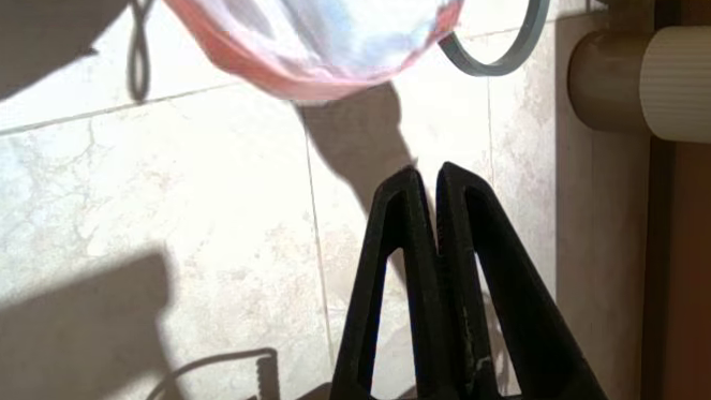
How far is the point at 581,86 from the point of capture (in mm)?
950

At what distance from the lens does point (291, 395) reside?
615 millimetres

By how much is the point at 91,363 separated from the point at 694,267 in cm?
106.2

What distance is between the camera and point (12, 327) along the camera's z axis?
422 millimetres

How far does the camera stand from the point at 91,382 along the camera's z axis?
1.526ft

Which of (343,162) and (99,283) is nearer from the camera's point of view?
(99,283)

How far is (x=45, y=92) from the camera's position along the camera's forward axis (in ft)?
1.385

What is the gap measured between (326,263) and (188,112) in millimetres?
202

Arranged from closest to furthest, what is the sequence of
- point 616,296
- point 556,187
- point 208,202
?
1. point 208,202
2. point 556,187
3. point 616,296

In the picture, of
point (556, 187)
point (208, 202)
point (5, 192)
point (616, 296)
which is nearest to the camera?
point (5, 192)

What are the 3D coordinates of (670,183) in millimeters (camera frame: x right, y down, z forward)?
(543, -28, 1196)

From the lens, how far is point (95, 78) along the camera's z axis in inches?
17.55

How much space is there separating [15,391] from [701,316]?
3.731 ft

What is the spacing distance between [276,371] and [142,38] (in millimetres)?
295

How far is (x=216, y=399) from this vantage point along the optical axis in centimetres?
54.8

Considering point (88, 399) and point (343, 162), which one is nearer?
point (88, 399)

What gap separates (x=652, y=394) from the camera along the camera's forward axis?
4.268ft

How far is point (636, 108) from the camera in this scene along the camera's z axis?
2.973ft

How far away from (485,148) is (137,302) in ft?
1.512

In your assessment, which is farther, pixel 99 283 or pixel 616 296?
pixel 616 296

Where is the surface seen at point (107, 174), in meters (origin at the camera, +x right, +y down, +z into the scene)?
(-0.164, -0.017, 0.459)

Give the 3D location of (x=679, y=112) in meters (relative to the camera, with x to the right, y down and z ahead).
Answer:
(0.406, -0.111, 0.872)

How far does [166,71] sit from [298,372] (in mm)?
289
